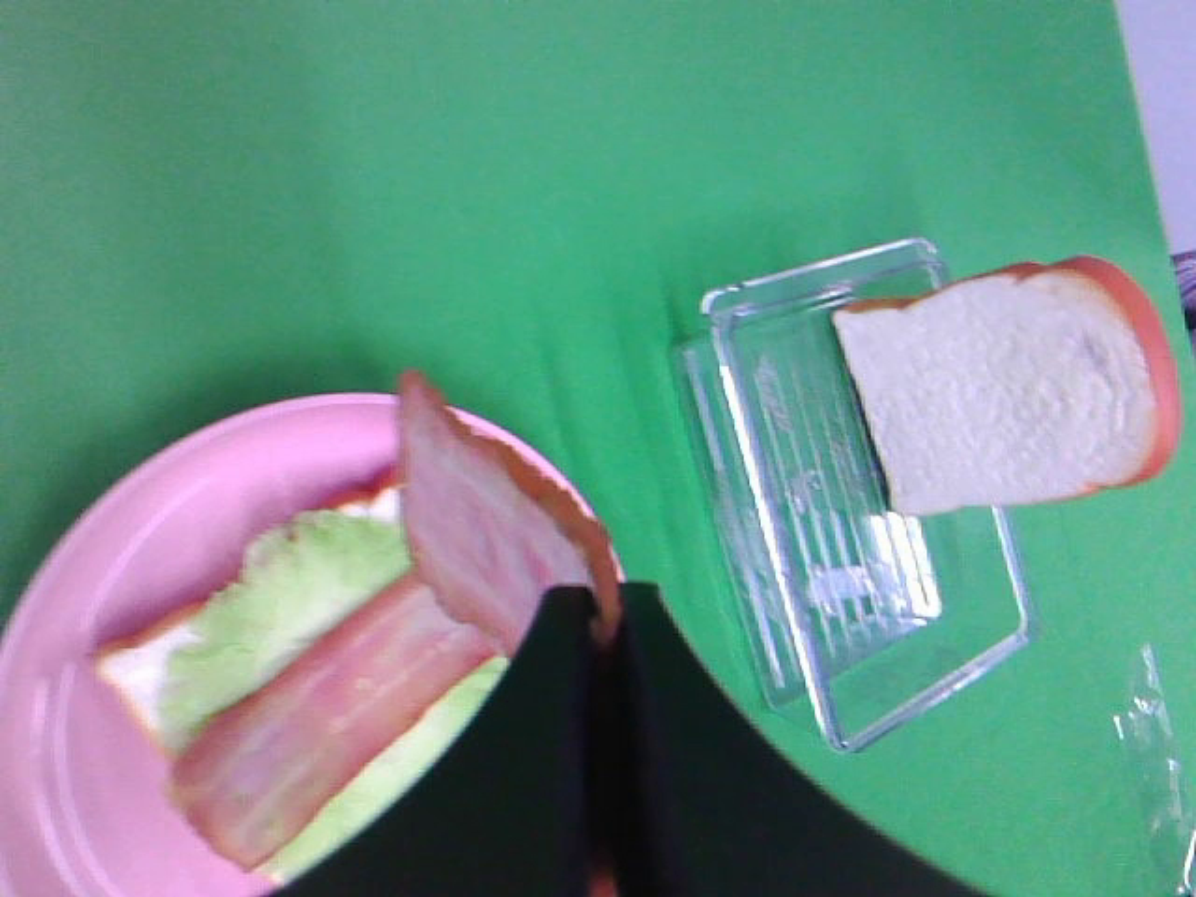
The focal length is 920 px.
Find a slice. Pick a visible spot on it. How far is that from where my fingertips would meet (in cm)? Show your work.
Where the fingertips would meet: at (594, 649), depth ~ 12.1 cm
Slice: at (1019, 384), depth ~ 38.5 cm
Forward = object depth - fingertip depth = 38.5 - 12.1 = 26.4 cm
Right of the fingertips ~ 17.6 cm
Down from the fingertips ~ -4.1 cm
Distance = sqrt(forward**2 + right**2 + down**2) = sqrt(26.4**2 + 17.6**2 + (-4.1)**2) = 32.0 cm
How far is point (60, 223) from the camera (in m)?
0.30
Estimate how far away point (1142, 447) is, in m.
0.35
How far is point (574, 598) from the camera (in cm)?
11.1
